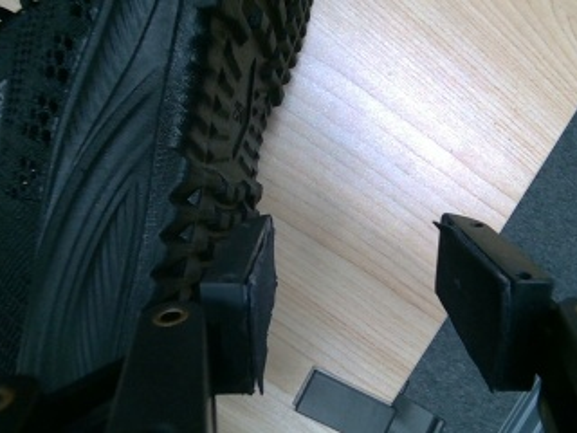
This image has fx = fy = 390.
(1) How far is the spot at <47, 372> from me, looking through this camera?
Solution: 106 mm
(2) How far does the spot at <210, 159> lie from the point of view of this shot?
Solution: 117 mm
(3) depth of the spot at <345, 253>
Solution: 189 mm
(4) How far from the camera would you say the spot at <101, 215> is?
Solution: 102 mm
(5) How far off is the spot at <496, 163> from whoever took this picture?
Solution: 195 mm
